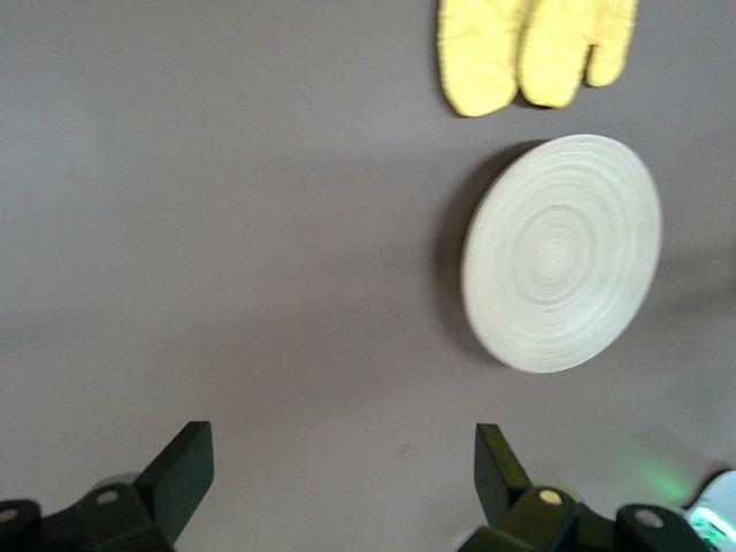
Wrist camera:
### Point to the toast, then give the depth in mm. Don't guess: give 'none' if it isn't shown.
none

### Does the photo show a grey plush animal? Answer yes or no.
No

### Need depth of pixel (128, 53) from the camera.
378 millimetres, roughly.

